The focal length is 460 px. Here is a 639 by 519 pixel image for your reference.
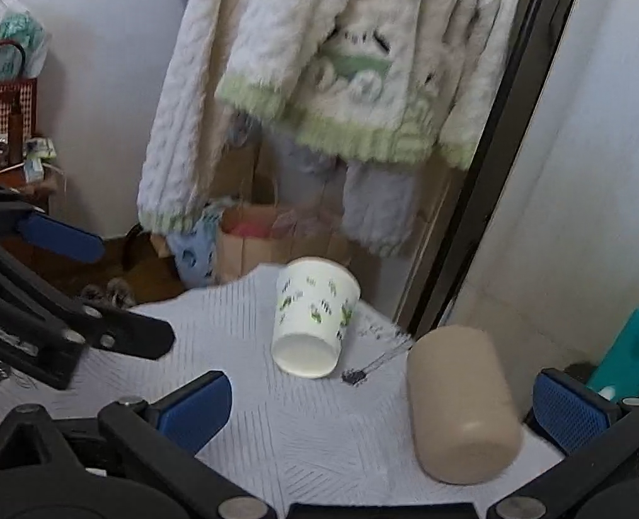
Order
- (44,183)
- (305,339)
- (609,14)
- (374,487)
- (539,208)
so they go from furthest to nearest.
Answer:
1. (44,183)
2. (539,208)
3. (609,14)
4. (305,339)
5. (374,487)

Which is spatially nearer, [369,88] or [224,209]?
[369,88]

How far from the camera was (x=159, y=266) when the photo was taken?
1562mm

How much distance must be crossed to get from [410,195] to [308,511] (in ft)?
3.258

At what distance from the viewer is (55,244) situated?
0.811 feet

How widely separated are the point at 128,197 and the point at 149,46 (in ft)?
1.641

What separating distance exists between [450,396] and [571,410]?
8.55 inches

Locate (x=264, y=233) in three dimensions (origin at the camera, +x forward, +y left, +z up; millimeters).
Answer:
(1142, 135, 64)

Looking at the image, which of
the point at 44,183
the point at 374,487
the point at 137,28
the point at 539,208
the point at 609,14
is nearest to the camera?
the point at 374,487

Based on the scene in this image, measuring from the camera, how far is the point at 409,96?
0.676 m

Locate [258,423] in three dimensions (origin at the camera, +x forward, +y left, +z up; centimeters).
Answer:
(32.3, 4.6, -11.7)

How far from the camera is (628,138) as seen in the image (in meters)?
0.661

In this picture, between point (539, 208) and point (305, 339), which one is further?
point (539, 208)

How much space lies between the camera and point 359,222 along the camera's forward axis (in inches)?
41.43

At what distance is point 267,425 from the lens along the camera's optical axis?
1.060 feet

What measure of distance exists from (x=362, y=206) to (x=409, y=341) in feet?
2.071

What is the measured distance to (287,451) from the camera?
12.07 inches

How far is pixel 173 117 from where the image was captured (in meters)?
0.845

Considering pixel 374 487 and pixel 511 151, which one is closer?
pixel 374 487

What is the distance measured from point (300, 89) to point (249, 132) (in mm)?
807

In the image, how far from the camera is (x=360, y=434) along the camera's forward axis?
332 mm

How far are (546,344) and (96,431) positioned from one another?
924 millimetres

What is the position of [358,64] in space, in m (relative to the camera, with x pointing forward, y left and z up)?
(0.634, -0.050, 0.280)
